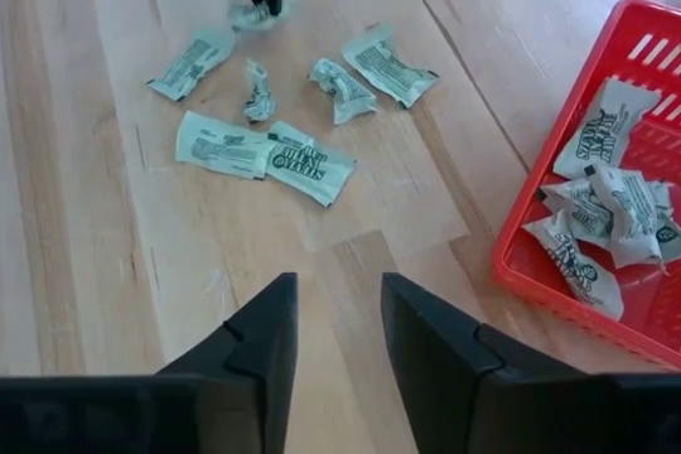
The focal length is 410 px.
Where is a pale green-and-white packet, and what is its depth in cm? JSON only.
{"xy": [223, 146], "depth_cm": 25.2}
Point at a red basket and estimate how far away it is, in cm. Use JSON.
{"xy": [655, 46], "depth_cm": 19.7}
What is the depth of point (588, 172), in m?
0.21
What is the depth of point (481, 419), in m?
0.06
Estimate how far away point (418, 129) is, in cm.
24.4
